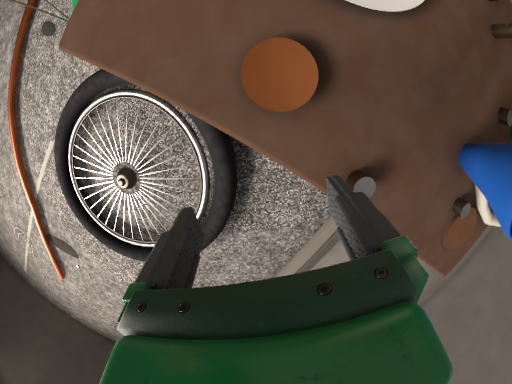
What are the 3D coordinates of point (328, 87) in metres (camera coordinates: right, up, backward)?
(0.071, 0.103, -0.190)

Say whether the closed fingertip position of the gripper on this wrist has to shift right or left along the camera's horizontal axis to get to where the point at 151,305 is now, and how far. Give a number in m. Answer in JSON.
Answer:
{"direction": "left", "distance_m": 0.040}

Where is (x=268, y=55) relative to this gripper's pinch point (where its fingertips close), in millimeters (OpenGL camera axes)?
(7, 132, -13)

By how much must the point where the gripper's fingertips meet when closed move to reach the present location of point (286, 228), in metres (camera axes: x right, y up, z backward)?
(0.167, -0.192, -1.050)

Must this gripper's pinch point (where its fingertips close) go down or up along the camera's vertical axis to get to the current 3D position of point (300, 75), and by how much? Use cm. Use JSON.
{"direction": "up", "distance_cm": 11.6}

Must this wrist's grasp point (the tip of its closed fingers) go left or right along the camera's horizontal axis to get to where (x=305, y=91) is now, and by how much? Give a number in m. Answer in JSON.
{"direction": "right", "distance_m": 0.041}

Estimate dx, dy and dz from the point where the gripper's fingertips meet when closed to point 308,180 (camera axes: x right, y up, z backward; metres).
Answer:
(0.054, 0.025, -0.082)

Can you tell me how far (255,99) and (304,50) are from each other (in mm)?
65

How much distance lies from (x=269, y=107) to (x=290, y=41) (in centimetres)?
6.6

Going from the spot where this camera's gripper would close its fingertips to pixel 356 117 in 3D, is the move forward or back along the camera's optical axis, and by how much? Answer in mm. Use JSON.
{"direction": "forward", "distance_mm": 49}

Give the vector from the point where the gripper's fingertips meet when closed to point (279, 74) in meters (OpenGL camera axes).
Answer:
(0.017, 0.116, -0.021)

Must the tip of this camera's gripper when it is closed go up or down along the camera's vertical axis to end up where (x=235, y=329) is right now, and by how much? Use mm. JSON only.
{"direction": "down", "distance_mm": 25}

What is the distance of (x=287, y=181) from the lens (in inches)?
42.52

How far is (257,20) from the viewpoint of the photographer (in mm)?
162

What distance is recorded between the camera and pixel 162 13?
0.154 m

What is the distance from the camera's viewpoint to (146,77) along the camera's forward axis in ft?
0.602

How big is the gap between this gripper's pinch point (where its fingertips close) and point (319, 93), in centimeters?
13.0

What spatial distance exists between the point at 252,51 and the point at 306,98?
0.065 metres

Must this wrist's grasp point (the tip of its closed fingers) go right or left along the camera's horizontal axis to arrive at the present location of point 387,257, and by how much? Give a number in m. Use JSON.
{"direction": "right", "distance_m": 0.037}

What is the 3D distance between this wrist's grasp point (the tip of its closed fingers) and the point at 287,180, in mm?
940
